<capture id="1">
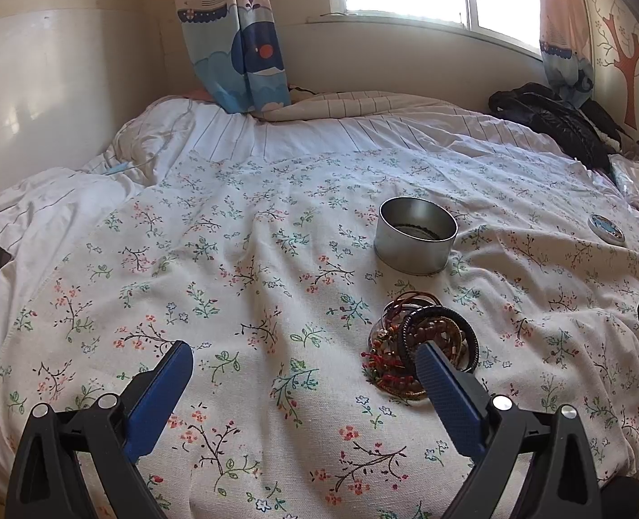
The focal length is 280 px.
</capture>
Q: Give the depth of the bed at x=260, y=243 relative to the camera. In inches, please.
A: 13.2
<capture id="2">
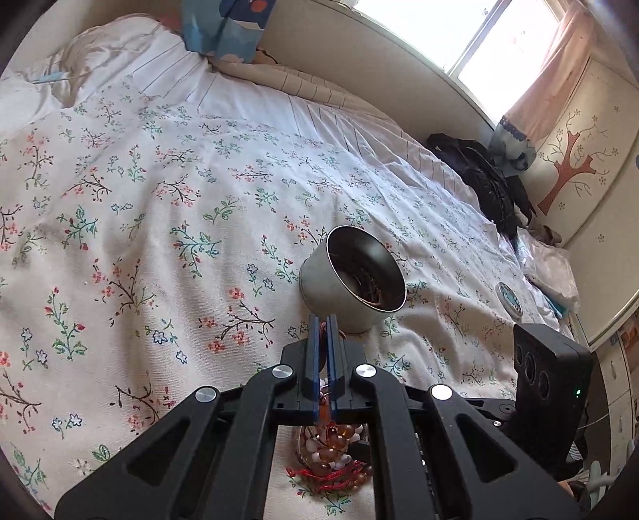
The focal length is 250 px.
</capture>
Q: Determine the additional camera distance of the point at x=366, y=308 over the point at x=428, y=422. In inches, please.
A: 5.4
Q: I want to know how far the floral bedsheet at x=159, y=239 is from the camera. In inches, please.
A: 6.7
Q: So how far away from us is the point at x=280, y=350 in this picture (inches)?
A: 7.0
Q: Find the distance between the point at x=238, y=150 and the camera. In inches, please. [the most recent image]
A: 12.9
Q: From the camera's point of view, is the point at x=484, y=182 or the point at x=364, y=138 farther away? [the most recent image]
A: point at x=484, y=182
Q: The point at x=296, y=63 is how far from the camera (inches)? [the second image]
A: 29.5
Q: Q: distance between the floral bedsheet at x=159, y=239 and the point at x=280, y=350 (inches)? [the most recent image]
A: 5.2
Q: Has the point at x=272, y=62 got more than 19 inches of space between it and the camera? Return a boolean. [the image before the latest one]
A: True
